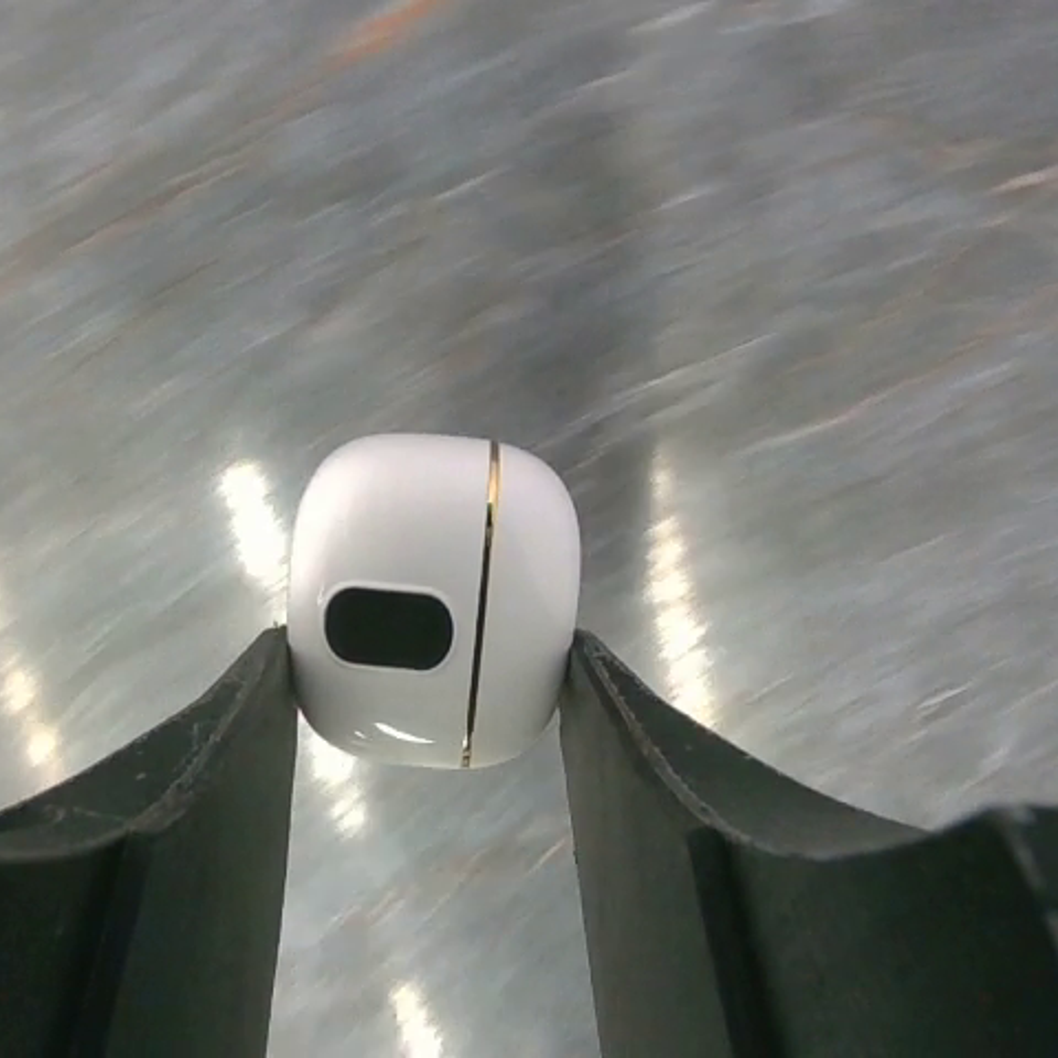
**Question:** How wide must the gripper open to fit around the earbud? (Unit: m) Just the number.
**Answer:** 0.043

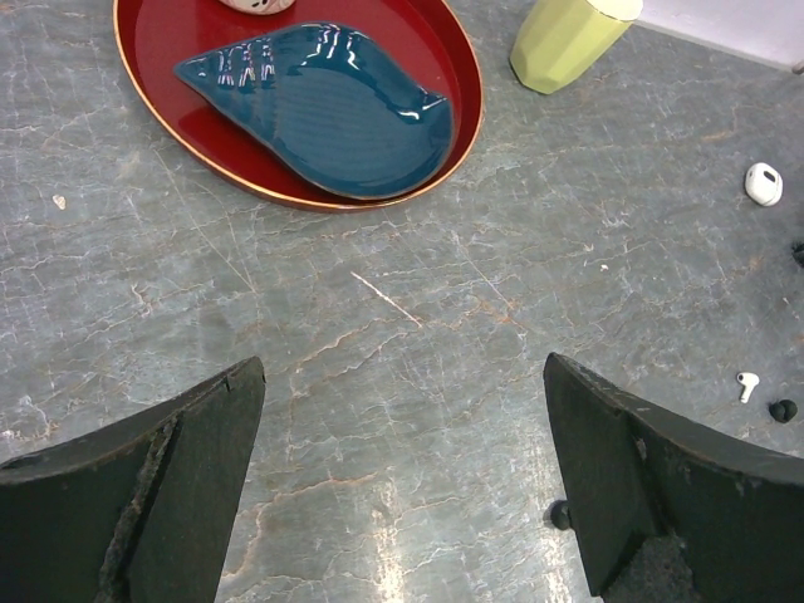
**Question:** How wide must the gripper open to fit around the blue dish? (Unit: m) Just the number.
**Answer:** 0.172

